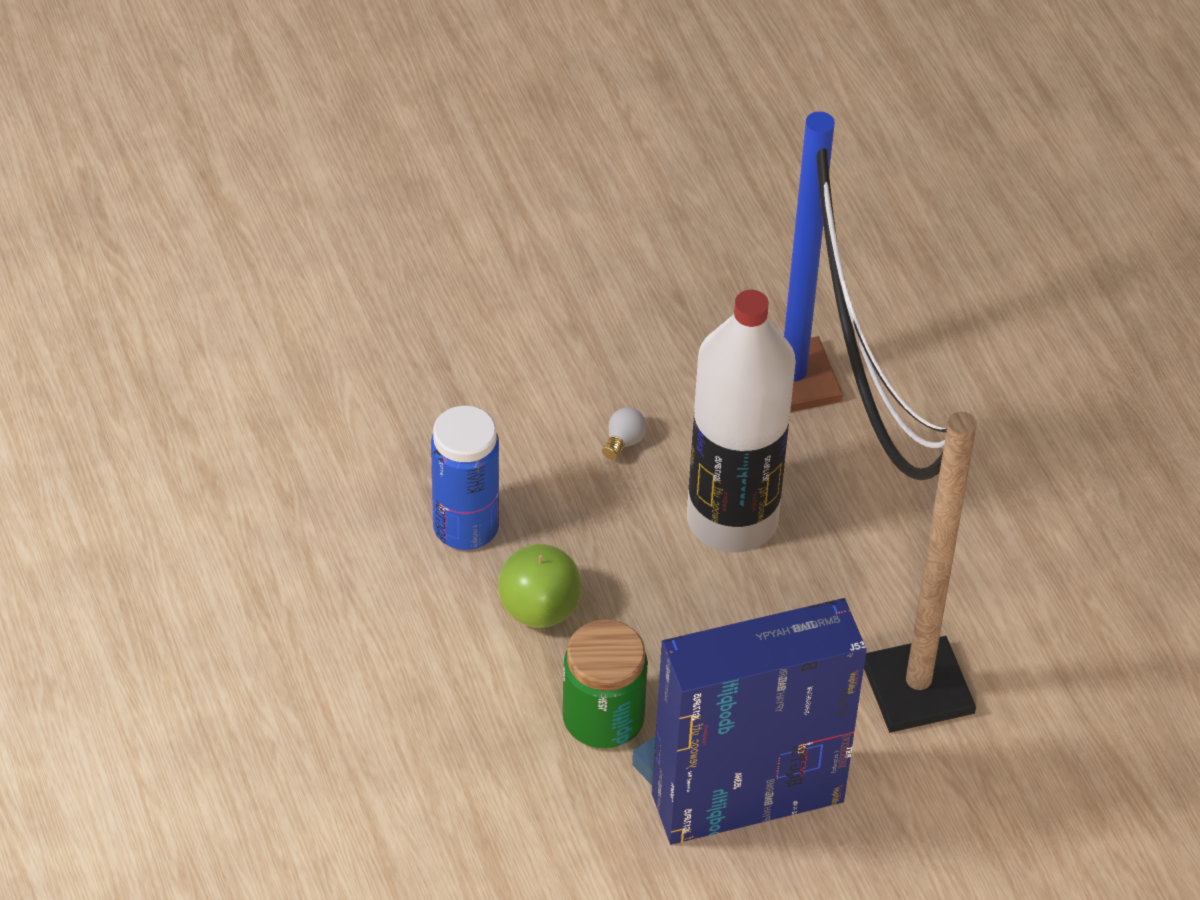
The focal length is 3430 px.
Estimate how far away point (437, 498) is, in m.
3.198
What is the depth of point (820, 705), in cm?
294.1
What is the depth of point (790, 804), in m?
3.055
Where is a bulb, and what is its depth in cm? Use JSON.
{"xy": [624, 431], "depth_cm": 330.2}
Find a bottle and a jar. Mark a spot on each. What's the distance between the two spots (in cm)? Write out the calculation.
Bottle: pixel (740, 429), depth: about 310.7 cm
Jar: pixel (465, 477), depth: about 315.2 cm
Difference across the image: about 25.5 cm
Depth difference = 315.2 - 310.7 = 4.5 cm
Distance = sqrt(difference across the image^2 + depth difference^2) = sqrt(25.5^2 + 4.5^2) = 25.9 cm
